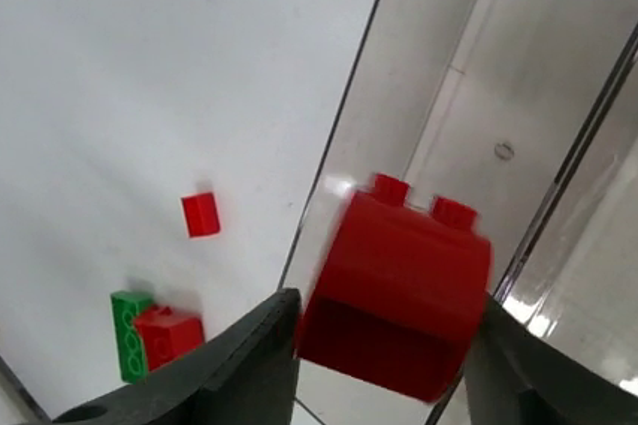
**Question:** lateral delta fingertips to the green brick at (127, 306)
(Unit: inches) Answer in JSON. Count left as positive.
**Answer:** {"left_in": 6.8}

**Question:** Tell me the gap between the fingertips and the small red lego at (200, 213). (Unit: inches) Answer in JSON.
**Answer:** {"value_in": 8.3}

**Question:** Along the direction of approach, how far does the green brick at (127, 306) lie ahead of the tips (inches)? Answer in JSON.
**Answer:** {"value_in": 4.9}

